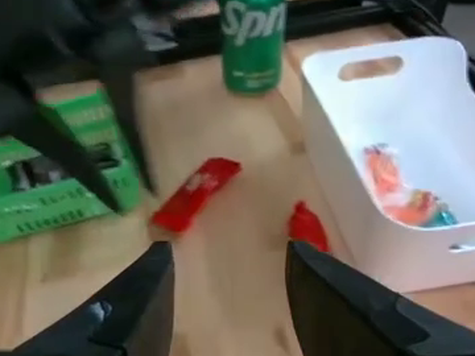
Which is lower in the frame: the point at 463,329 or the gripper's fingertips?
The point at 463,329
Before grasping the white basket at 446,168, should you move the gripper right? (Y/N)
Y
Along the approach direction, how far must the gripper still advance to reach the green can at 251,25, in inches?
13.0 inches
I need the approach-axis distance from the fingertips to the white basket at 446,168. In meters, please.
0.250 meters
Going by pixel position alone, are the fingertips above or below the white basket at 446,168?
Below
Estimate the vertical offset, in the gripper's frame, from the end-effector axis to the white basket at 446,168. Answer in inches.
Down: 2.1 inches
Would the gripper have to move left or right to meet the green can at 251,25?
Right
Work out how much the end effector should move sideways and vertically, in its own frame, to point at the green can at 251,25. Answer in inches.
Right: 1.5 inches, up: 2.3 inches
